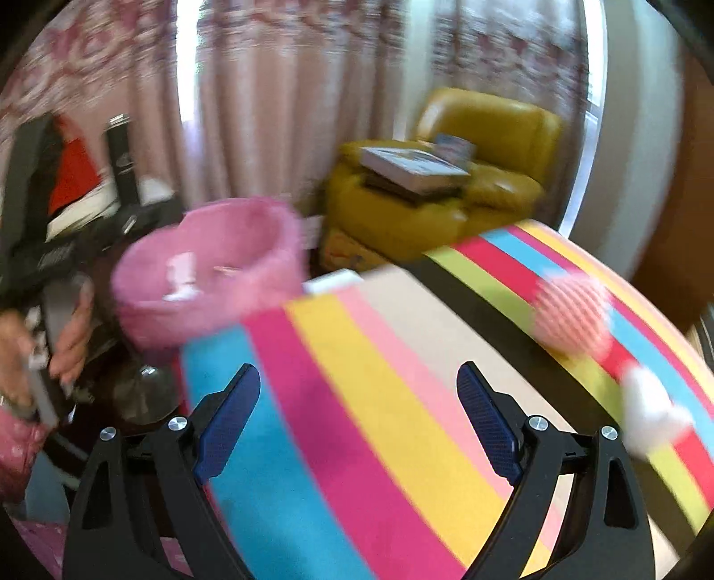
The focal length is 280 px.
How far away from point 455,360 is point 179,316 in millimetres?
253

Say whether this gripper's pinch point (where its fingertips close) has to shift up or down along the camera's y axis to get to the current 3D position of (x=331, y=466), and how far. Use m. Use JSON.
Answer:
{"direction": "down", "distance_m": 0.077}

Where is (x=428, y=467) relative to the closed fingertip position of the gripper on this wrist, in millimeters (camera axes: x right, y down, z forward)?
(46, 81, 29)

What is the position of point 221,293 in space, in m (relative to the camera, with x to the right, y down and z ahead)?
(-0.125, -0.002, 0.227)

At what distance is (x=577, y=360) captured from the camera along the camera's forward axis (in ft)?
0.711

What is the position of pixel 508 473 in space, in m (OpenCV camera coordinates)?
(0.044, 0.052, 0.060)

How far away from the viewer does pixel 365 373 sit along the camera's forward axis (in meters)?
0.219

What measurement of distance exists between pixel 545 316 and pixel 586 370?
0.292ft

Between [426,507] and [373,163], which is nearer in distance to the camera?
[426,507]

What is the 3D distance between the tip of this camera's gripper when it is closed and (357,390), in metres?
0.085

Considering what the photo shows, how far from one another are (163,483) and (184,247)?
414mm

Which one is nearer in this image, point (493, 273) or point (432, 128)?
point (493, 273)

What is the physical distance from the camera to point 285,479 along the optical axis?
14.9 cm

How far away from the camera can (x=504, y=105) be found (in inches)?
45.00

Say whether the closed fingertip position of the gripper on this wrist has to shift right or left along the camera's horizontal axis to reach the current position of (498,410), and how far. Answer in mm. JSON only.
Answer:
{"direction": "right", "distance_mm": 44}

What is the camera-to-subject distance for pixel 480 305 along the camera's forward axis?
283mm

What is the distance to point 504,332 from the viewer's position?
0.826 ft

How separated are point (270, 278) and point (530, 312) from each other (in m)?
0.286

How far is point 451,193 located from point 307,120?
2.694 ft

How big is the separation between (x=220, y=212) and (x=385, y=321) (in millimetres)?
322

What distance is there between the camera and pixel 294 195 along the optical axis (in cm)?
137.3

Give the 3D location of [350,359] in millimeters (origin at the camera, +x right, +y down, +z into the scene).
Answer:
(-8, 53, 228)

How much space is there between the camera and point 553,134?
3.516 ft

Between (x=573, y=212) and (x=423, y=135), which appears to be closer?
(x=573, y=212)

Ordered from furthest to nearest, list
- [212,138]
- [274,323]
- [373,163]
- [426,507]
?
[373,163] > [212,138] > [274,323] > [426,507]

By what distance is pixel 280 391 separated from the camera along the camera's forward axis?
0.201 metres

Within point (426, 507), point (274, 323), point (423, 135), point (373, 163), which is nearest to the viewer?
point (426, 507)
